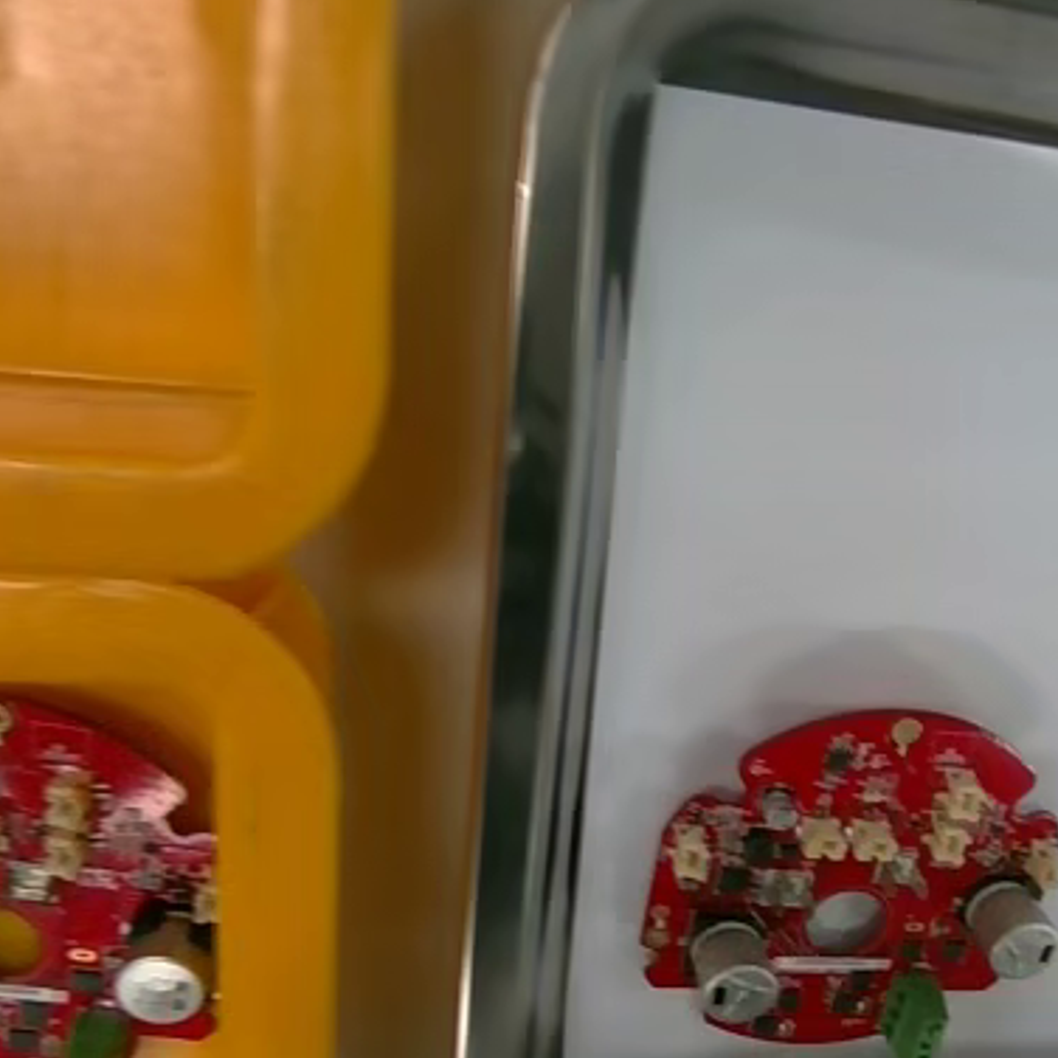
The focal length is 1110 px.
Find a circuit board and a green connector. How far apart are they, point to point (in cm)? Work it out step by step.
Circuit board: at (845, 862), depth ≈ 23.5 cm
Green connector: at (913, 1011), depth ≈ 25.1 cm
Offset in the image plane ≈ 4.1 cm
Depth offset = 25.1 − 23.5 = 1.6 cm
Straight-line distance = √(offset in the image plane² + depth offset²) = √(4.1² + 1.6²) = 4.4 cm
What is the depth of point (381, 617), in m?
0.214
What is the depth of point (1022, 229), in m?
0.211
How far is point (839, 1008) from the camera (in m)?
0.257
